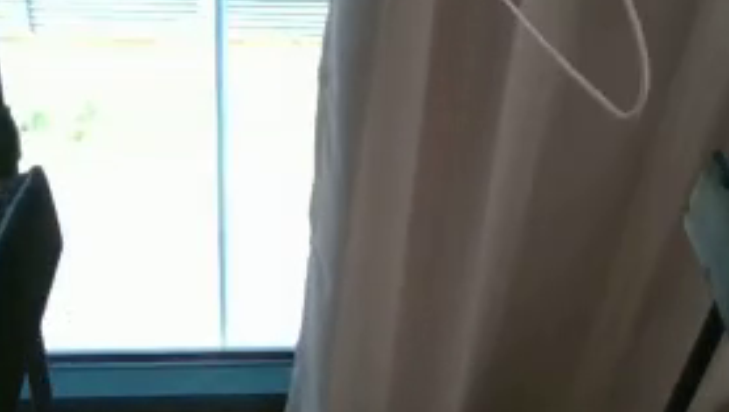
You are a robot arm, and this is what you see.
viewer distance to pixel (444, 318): 1.26 m
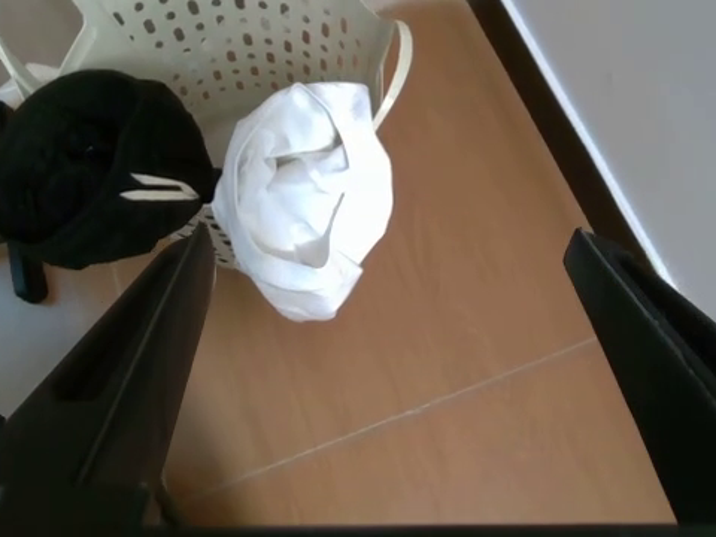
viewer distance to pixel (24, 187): 0.50 m
